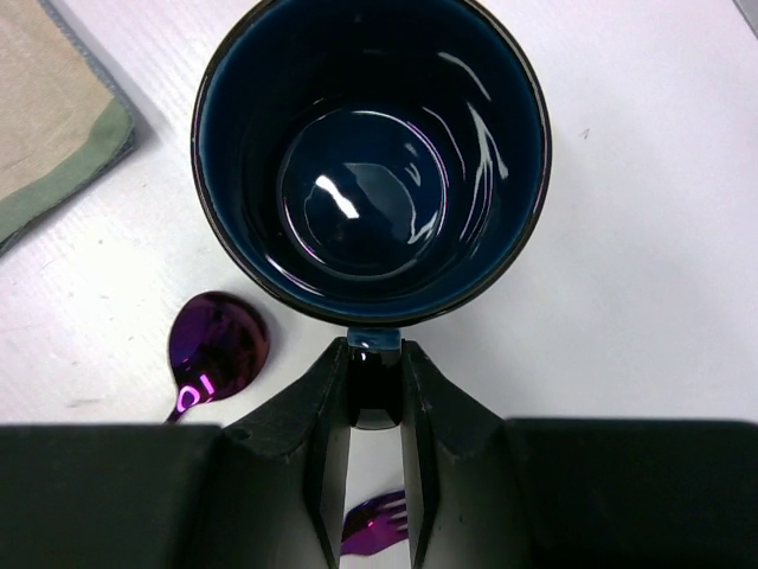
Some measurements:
Suppose a robot drags the spoon at (219, 343) a little to the left. Relative to the image, is that toward the centre or away from the centre?
1: away from the centre
2: toward the centre
=> 1
If crop_x is updated from the spoon at (219, 343)'s center x to the dark blue mug at (372, 133)'s center x, does the crop move toward the left or right?
1: right
2: left
=> 1
